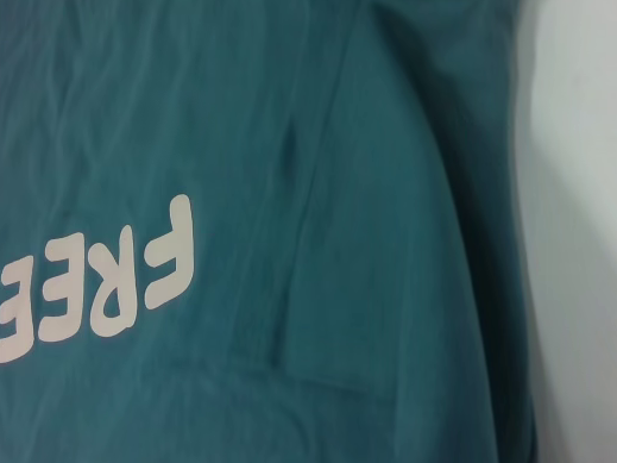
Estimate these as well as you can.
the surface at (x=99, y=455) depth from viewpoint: 12.4 in
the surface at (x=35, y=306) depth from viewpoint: 14.7 in
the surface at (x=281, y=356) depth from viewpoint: 10.6 in
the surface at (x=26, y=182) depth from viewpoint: 16.1 in
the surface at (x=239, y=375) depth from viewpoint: 10.9 in
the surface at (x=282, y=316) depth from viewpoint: 10.7 in
